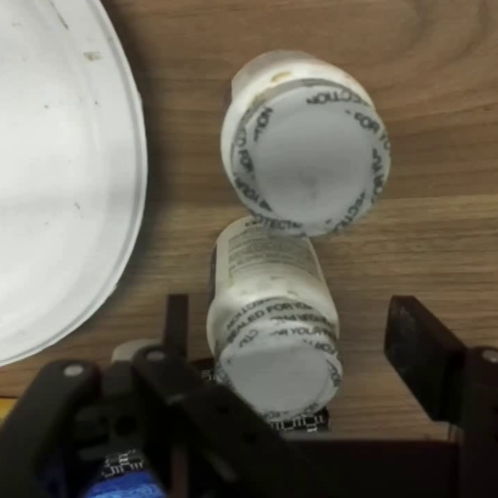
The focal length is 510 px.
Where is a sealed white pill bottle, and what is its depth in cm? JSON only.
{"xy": [274, 321], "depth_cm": 15.0}
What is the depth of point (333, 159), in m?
0.128
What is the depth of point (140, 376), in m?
0.115
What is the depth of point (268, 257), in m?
0.179
